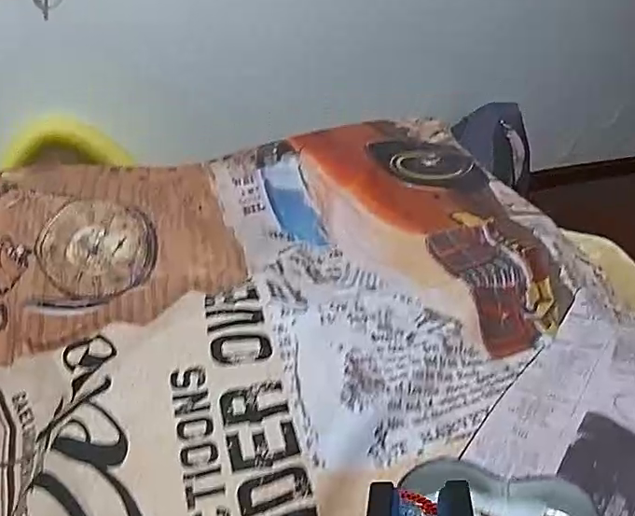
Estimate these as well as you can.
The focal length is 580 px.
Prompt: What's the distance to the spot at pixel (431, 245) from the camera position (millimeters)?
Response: Approximately 601 millimeters

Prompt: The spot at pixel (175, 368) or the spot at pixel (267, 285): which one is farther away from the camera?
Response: The spot at pixel (267, 285)

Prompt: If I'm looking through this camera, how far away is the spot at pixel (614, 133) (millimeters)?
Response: Approximately 1944 millimeters

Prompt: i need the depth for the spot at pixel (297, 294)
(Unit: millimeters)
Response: Approximately 450 millimeters

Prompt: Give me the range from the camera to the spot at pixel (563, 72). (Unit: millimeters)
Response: Approximately 1724 millimeters

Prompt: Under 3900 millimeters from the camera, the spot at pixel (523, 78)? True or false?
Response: True

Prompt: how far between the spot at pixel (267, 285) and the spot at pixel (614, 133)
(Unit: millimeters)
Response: Approximately 1951 millimeters

